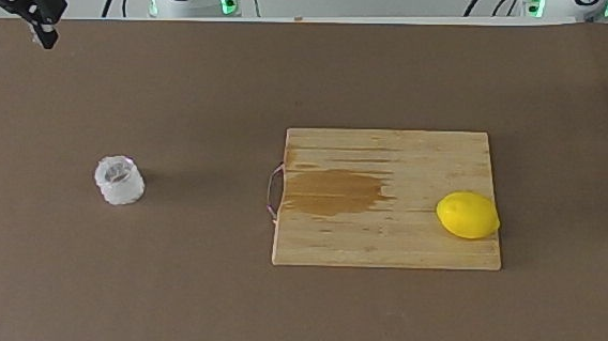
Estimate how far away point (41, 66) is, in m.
1.174
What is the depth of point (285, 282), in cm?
93.9
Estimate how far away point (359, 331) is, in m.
0.897
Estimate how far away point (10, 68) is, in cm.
117.1
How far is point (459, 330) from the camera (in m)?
0.899
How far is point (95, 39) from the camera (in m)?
1.218
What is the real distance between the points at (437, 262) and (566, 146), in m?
0.315
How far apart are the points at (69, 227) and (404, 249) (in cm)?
50.3
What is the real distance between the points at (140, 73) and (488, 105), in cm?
61.9
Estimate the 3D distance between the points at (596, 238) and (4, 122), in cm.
97.8
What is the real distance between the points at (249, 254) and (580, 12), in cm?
83.1
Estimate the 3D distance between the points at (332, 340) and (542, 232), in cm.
35.3
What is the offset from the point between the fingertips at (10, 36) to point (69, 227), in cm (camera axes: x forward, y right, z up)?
27.7, -6.3, -24.0
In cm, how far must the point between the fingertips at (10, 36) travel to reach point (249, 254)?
43.4
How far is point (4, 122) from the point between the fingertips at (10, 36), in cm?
46.1
